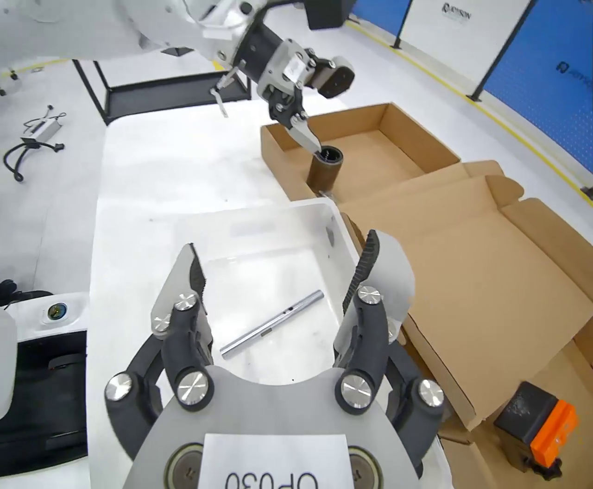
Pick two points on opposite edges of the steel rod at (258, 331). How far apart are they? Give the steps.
Physical span ~ 14.8 cm
Endpoints: (221, 354), (323, 293)
Span in pixels = sqrt((323 - 221)**2 + (354 - 293)**2) = 119 px
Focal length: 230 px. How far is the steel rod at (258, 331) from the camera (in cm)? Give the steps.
Distance from the camera = focal length * physical span / span in pixels = 230 * 14.8 / 119 = 28.6 cm
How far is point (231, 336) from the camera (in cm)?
28.7
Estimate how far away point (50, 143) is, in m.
1.592
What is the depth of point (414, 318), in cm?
25.7
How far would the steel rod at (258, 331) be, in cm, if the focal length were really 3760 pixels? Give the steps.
Distance from the camera = focal length * physical span / span in pixels = 3760 * 14.8 / 119 = 467.6 cm
